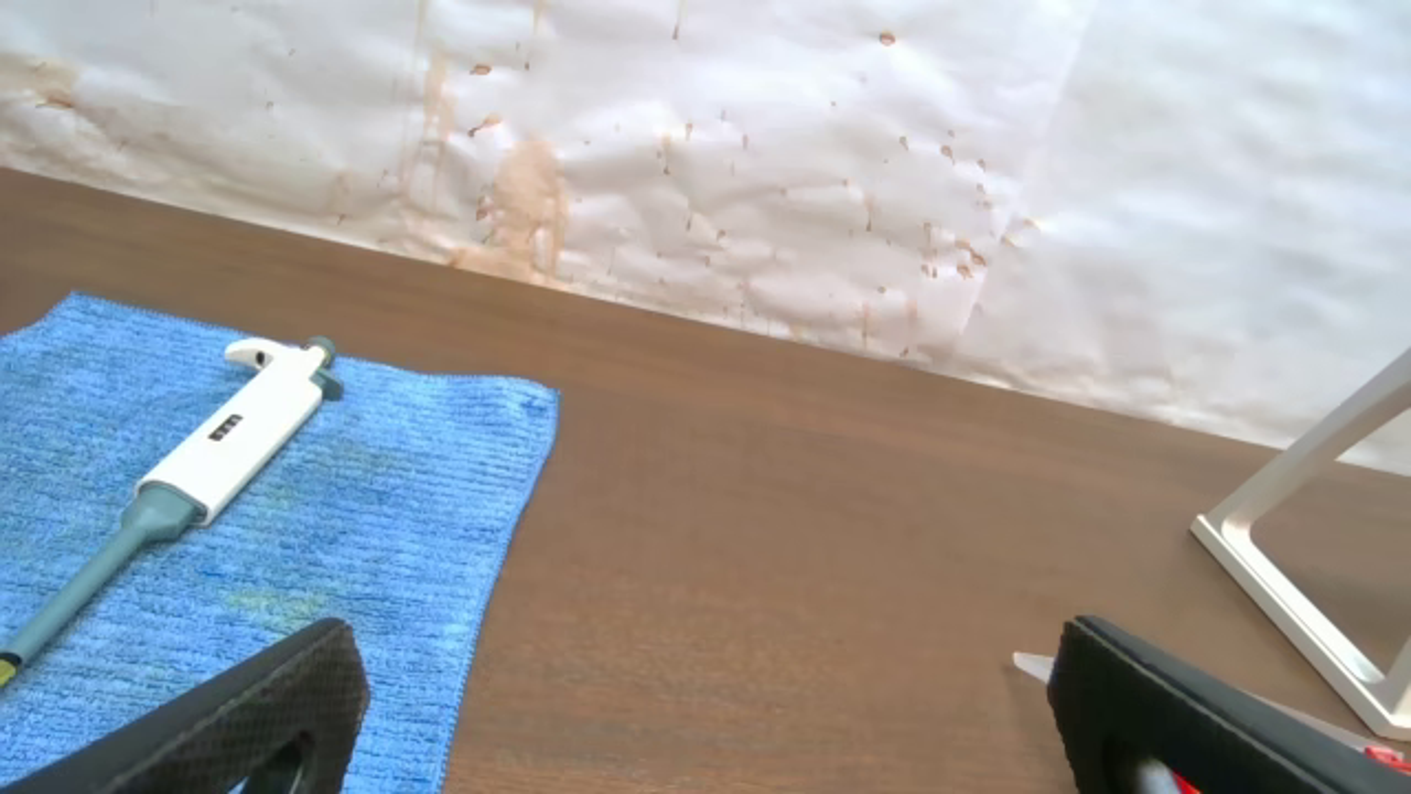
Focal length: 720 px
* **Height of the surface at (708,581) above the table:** 0.000 m
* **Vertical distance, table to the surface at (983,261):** 0.101 m
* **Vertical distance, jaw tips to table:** 0.169 m
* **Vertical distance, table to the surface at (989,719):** 0.000 m
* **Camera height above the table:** 0.247 m
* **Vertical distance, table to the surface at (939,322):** 0.043 m
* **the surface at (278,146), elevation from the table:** 0.061 m
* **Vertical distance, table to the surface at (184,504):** 0.017 m
